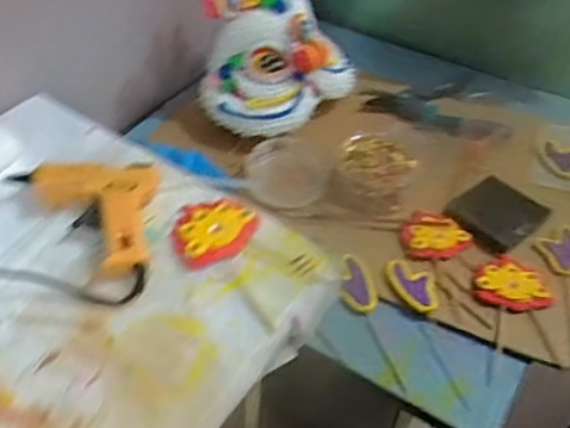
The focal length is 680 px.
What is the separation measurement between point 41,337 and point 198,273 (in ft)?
0.479

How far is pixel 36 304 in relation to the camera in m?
0.570

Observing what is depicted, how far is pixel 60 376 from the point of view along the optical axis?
0.525m

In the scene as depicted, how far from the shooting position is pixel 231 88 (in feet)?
3.092

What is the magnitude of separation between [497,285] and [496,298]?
0.62 inches

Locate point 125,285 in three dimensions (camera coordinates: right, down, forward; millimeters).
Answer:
(-140, 63, 586)

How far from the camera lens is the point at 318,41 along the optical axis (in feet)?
3.197

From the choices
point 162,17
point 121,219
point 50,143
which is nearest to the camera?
point 121,219

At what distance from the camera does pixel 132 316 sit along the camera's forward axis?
1.857 feet

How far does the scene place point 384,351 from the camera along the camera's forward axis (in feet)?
2.451

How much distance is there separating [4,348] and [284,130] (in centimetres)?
51.8

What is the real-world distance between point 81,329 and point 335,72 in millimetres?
596

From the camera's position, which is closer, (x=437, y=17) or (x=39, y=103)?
(x=39, y=103)

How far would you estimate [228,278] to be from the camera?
1.976 feet

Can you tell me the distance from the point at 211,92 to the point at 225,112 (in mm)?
39

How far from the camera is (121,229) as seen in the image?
0.611 metres

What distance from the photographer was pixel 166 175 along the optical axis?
680mm

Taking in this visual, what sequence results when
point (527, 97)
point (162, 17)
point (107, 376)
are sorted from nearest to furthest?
1. point (107, 376)
2. point (162, 17)
3. point (527, 97)

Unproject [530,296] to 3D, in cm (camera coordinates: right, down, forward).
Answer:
(27.0, 9.1, 78.6)

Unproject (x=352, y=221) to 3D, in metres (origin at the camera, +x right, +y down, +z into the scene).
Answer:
(0.084, 0.009, 0.874)

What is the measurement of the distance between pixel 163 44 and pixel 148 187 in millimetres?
443

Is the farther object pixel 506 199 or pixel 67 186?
pixel 506 199

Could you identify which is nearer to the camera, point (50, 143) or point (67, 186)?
point (67, 186)
